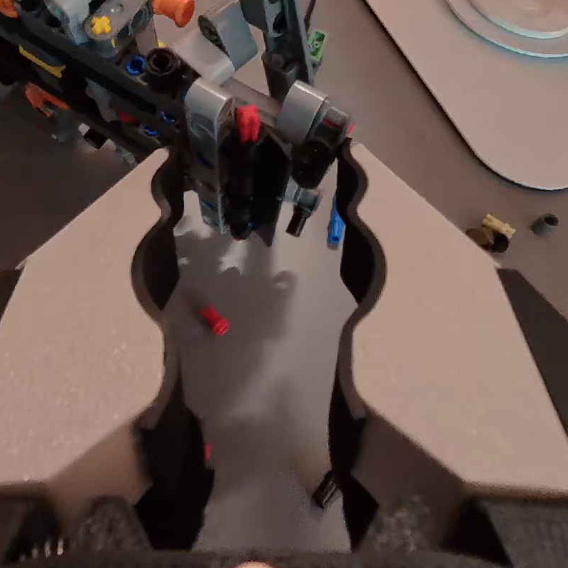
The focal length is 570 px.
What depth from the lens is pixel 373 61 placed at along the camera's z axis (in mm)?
272

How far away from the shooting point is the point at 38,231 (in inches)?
7.70

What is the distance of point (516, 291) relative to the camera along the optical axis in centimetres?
9.1

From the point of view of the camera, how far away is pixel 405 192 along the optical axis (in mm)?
112

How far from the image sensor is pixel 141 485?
0.080 meters
